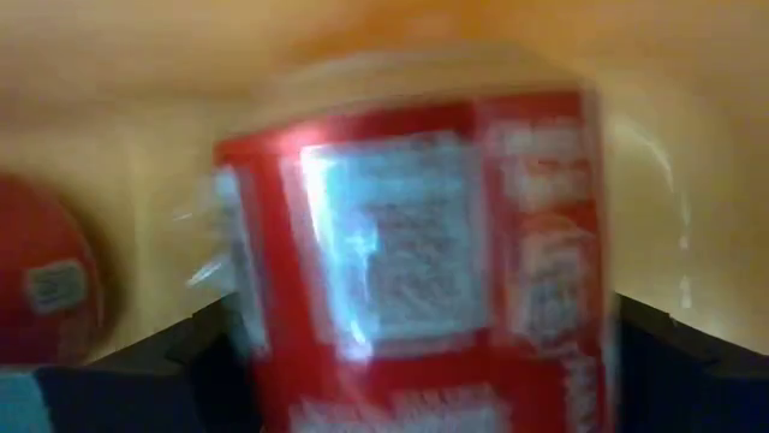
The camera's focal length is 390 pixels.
The gap from the gripper tips to the red soda can at pixel (421, 254) is around 6 centimetres.
